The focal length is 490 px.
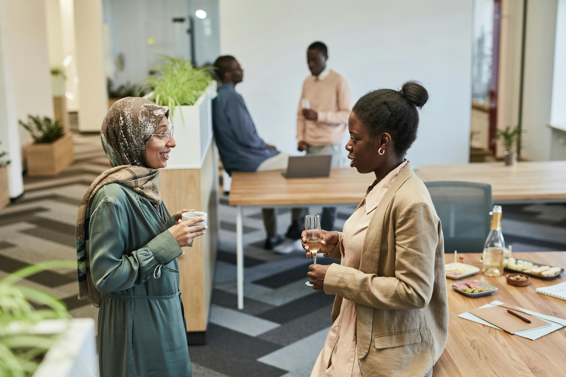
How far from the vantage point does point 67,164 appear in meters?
8.30

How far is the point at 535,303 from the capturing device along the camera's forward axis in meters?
1.77

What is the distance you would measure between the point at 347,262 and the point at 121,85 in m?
12.0

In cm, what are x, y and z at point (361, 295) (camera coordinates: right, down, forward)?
(20, 28, 127)

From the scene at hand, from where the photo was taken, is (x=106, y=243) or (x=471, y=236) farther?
(x=471, y=236)

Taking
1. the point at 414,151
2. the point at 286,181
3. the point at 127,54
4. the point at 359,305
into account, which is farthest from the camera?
the point at 127,54

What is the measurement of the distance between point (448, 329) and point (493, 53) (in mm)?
7154

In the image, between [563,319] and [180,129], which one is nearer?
[563,319]

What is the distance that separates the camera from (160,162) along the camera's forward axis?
5.32 feet

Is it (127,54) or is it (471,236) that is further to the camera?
(127,54)

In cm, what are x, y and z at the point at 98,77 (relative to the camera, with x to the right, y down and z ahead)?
(-416, -250, 1116)

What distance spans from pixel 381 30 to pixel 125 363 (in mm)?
5775

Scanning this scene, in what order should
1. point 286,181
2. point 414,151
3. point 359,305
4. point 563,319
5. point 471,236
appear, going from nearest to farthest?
point 359,305, point 563,319, point 471,236, point 286,181, point 414,151

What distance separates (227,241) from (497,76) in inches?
208

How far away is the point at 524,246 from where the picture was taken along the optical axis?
4547mm

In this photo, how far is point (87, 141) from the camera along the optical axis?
10680 millimetres

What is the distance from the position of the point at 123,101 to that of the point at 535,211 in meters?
5.42

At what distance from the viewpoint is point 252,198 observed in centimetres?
317

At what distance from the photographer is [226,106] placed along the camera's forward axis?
3984 millimetres

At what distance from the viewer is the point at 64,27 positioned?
1208 centimetres

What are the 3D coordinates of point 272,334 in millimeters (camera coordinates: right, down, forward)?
(-69, 920, 3115)

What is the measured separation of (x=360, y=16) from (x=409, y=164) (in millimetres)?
5474

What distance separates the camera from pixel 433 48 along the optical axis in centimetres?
641
